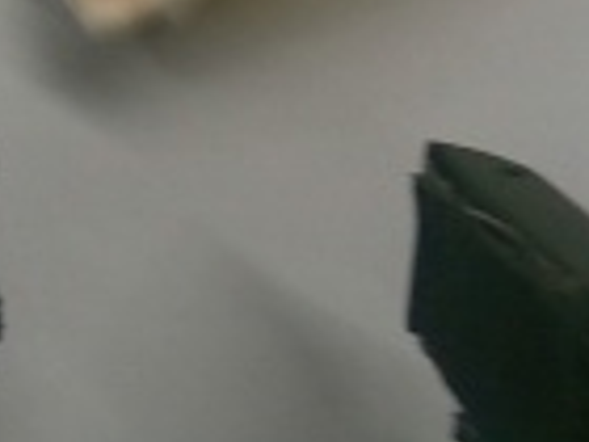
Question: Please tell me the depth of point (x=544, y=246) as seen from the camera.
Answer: ~8 centimetres.

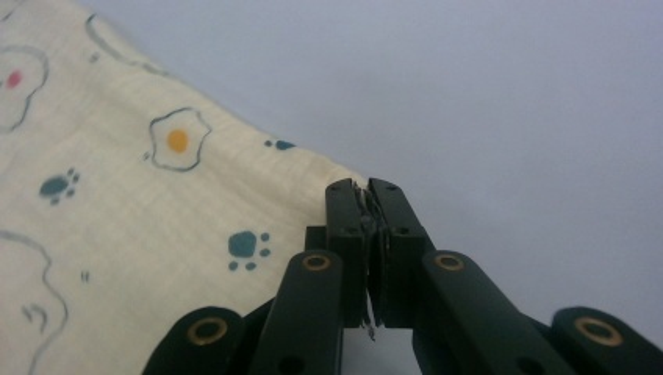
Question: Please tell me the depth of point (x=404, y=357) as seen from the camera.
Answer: ~11 centimetres.

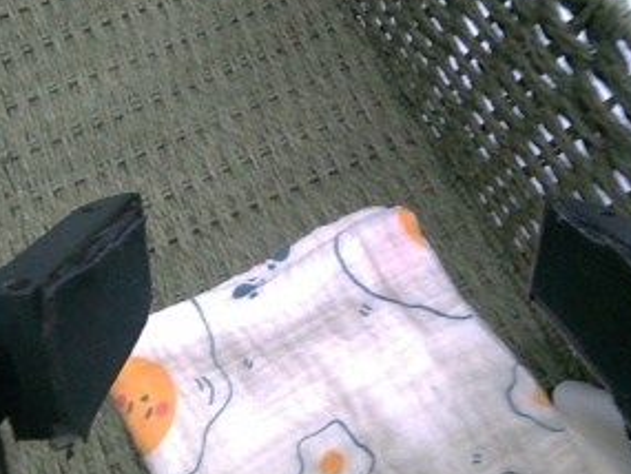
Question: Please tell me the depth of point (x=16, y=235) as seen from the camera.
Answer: ~22 centimetres.

